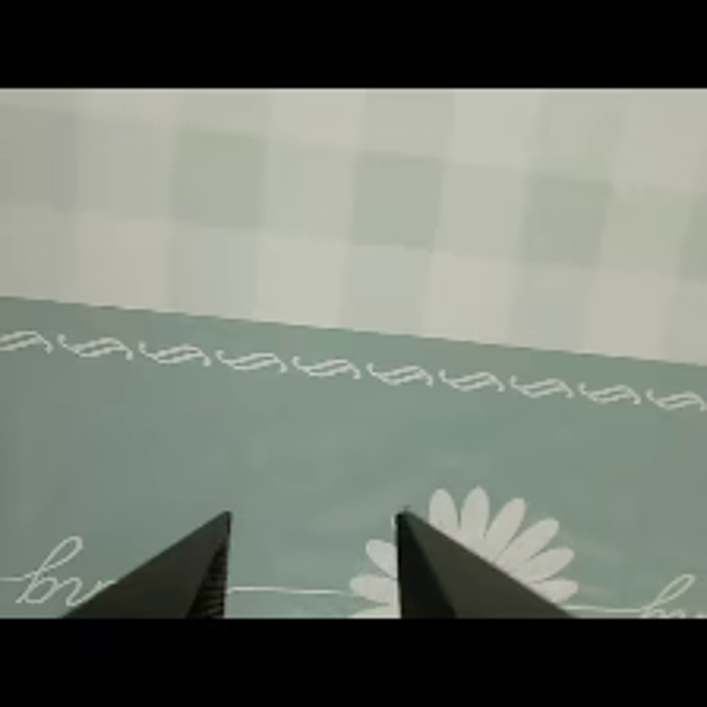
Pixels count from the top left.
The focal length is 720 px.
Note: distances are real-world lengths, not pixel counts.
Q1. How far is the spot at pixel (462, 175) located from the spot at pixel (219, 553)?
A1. Just about 22.9 cm.

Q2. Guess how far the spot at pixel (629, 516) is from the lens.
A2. That's 37.7 cm.

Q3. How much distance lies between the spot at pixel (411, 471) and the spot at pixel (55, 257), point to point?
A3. Roughly 19.6 cm.

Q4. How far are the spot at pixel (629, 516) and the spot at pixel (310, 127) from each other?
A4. It comes to 25.3 cm.

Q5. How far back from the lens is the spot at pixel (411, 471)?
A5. About 36.0 cm.

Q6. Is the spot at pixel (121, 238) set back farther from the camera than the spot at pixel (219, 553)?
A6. yes

